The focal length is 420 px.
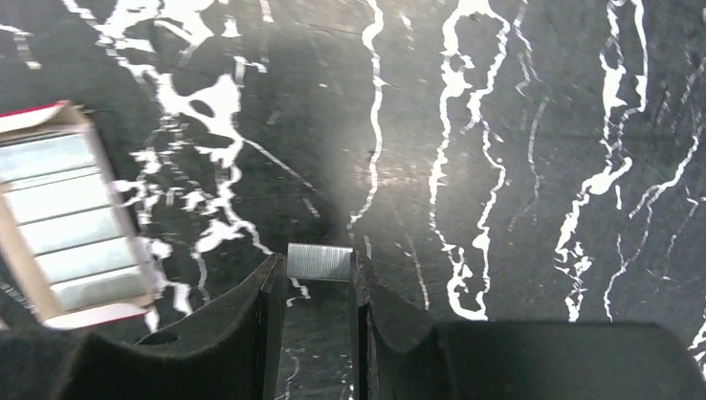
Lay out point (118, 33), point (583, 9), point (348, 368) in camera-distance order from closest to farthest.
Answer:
point (118, 33) → point (583, 9) → point (348, 368)

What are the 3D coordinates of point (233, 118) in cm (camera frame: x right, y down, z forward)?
(-4.4, -3.0, 15.1)

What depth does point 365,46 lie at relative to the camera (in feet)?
0.493

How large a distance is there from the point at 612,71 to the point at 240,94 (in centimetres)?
14.4

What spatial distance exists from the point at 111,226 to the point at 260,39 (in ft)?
0.294

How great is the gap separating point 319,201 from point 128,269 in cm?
8.1

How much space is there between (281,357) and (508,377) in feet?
0.569

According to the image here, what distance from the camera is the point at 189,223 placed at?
0.161 meters

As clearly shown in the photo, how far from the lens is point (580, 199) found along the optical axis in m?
0.183

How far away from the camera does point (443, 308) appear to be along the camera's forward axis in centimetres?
19.2

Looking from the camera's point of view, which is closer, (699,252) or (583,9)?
(583,9)

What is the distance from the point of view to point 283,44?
0.479 feet

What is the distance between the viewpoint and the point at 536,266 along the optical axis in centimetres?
19.2

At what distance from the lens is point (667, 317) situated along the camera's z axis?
0.213 meters

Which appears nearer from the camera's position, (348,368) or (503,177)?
(503,177)

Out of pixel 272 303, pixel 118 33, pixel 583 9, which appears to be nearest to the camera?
pixel 272 303

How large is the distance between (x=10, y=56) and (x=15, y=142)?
1.10 inches

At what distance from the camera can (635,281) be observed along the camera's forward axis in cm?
20.3

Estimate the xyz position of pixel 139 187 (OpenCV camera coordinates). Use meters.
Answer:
(-0.081, -0.005, 0.154)

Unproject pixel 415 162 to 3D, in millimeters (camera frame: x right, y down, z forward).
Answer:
(25, -15, 167)

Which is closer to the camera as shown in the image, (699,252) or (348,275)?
(348,275)

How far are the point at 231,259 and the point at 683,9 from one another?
200mm

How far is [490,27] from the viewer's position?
15.4 centimetres
